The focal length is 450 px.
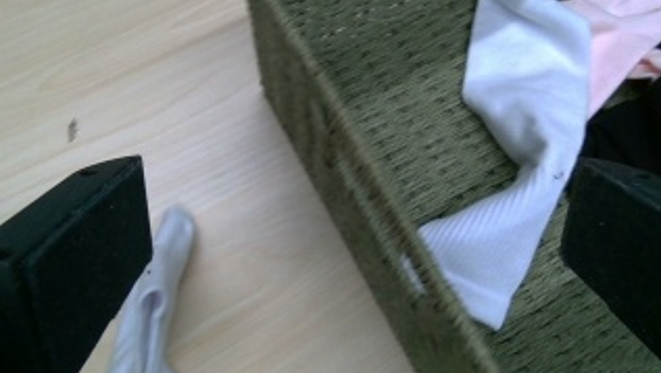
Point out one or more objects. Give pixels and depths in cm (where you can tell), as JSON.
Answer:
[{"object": "basket", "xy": [334, 155]}, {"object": "white sock", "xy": [522, 121], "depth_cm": 27.6}, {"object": "pale grey sock", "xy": [149, 340], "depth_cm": 24.7}]

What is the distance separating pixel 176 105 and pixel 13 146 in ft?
0.35

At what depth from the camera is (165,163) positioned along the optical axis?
295mm

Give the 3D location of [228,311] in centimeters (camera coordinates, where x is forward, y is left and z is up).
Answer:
(27.3, 6.1, -7.5)

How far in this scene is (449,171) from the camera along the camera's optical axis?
30.0 cm

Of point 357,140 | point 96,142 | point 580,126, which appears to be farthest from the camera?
point 96,142

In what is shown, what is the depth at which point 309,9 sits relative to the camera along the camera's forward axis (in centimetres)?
25.8

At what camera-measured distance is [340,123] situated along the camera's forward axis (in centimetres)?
18.4

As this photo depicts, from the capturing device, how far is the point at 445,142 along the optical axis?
305 mm

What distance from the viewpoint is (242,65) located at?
1.047 feet

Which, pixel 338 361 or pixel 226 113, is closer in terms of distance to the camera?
pixel 338 361

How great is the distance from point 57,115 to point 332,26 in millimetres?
193

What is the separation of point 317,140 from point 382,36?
5.23 inches

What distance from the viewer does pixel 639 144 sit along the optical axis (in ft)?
0.98

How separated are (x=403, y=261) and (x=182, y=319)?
14.2 cm

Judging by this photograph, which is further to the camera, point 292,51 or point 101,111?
point 101,111

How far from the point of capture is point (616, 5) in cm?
32.9

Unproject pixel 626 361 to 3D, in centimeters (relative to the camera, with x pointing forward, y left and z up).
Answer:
(27.2, -17.7, -10.5)
